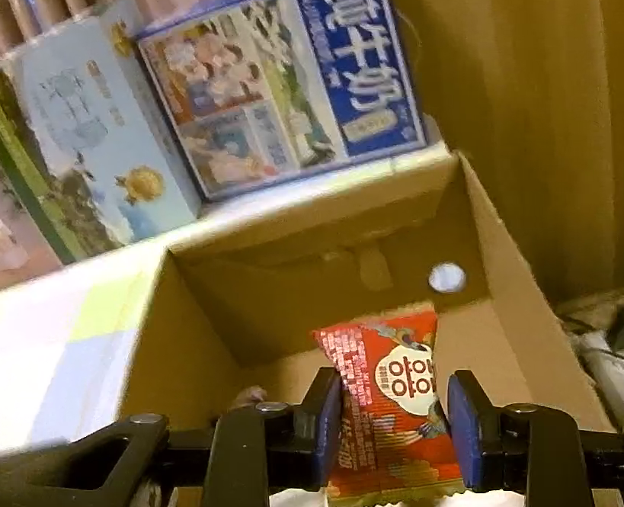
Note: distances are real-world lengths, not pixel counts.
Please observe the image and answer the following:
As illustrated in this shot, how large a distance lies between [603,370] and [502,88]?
38.6 cm

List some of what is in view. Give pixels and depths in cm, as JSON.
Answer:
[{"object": "cardboard box", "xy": [497, 223], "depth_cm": 29.1}, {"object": "red snack packet", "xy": [389, 404], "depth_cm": 13.7}]

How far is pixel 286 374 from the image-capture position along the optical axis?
1.433ft

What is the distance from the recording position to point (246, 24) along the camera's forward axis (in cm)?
56.4

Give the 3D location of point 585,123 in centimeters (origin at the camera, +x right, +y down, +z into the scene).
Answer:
(38.1, -18.5, 72.5)

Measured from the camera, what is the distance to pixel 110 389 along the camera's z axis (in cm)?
49.9

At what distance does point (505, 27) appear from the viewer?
0.648 m

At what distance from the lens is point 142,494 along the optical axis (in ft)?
0.240

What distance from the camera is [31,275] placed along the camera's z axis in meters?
0.712

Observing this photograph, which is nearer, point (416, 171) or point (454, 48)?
point (416, 171)

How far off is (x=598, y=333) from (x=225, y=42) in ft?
1.914

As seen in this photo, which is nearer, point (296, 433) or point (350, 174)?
point (296, 433)

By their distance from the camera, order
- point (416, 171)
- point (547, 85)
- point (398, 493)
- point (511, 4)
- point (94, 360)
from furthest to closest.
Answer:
point (547, 85) > point (511, 4) > point (94, 360) > point (416, 171) > point (398, 493)

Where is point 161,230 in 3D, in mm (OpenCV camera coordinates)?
(-183, -27, 679)

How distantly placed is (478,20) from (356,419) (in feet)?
2.082

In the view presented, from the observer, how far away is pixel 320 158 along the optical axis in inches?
25.74

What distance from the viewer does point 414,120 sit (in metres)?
0.614

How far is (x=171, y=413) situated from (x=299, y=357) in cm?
14.3
